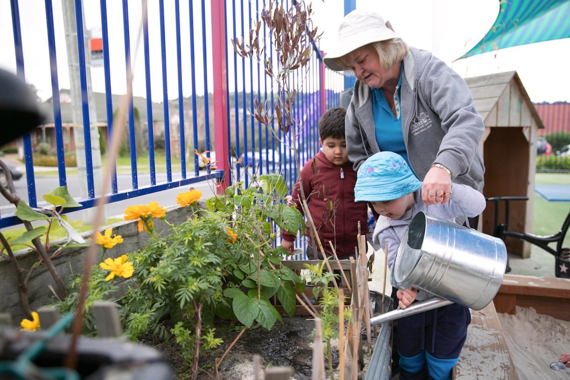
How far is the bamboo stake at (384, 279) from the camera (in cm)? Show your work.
Edge pixels: (386, 244), (383, 313)
Actual size ~ 26.3 cm
Size in the image = sqrt((386 - 383)**2 + (313 - 244)**2) = 69 px
Focal length ~ 380 px
Distance from the camera = focal length * actual size / size in the image = 380 * 26.3 / 69 = 144.8 cm
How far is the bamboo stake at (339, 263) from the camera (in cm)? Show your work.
Edge pixels: (329, 240), (350, 292)
Actual size ~ 20.8 cm
Size in the image = sqrt((350 - 329)**2 + (292 - 240)**2) = 56 px
Distance from the camera = focal length * actual size / size in the image = 380 * 20.8 / 56 = 141.1 cm
